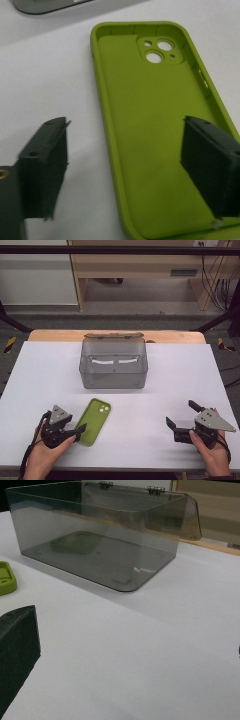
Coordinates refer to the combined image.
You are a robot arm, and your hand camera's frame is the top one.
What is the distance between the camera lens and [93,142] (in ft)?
0.418

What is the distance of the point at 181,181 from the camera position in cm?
12.3

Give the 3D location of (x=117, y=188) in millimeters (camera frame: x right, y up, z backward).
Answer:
(-1, -34, -109)

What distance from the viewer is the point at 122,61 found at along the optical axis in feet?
0.532

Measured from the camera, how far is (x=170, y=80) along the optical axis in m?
0.159

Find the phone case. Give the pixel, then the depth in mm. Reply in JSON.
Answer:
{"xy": [141, 85], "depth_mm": 153}

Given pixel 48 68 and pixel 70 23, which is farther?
pixel 70 23

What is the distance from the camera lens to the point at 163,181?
0.398ft

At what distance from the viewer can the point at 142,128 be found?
0.447 feet

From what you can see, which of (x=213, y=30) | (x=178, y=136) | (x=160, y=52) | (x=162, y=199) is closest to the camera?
(x=162, y=199)

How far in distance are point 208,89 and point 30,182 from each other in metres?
0.128

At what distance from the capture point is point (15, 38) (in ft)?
0.531

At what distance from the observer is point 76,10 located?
0.189 m

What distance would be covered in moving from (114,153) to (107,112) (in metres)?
0.026

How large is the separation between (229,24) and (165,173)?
6.44 inches

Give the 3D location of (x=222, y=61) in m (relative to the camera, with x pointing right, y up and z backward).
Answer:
(0.082, 0.047, -0.180)

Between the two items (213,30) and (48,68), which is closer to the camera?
(48,68)

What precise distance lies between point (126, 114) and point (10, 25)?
0.122 m
